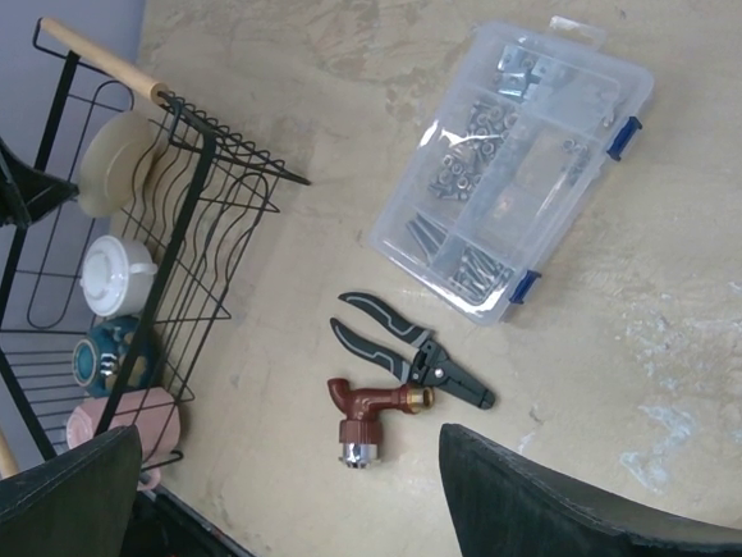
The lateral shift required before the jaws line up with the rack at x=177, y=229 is 10.0 centimetres to the left.
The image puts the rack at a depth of 50.7 centimetres.
